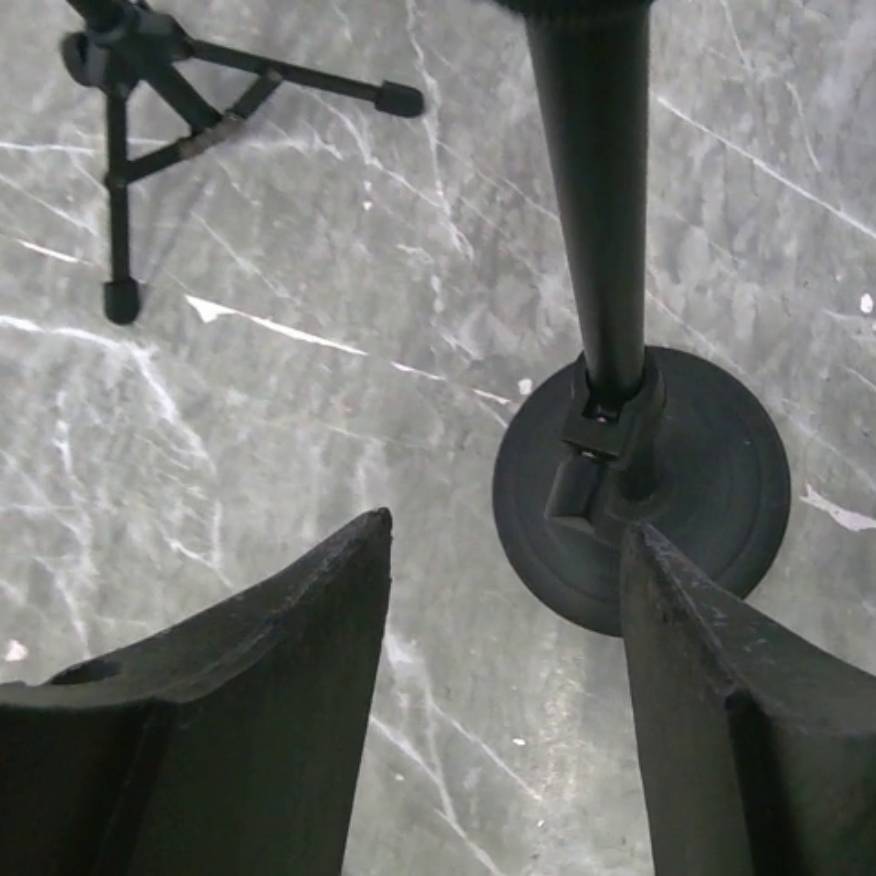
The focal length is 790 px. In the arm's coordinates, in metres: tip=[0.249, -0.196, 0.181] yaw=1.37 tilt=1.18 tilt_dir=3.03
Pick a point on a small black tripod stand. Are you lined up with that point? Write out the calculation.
Small black tripod stand: pixel (128, 46)
Going straight down, the gripper lands at: (615, 605)
Error right in the image ≈ -0.181 m
Error up in the image ≈ 0.215 m
Image right, in the arm's axes = (cos(yaw), sin(yaw)) = (cos(1.37), sin(1.37)) = (0.199, 0.980)
Image up, in the arm's axes = (-sin(yaw), cos(yaw)) = (-0.980, 0.199)
Move = error right × image right + error up × image up = -0.181 × (0.199, 0.980) + 0.215 × (-0.980, 0.199) = (-0.247, -0.135) m
New position = tip + move = (0.249, -0.196) + (-0.247, -0.135) = (0.002, -0.331) m
Distance to move = √((-0.247)² + (-0.135)²) = 0.281 m
Lined up (within 0.02 m)? 0.281 ≥ 0.02, so no
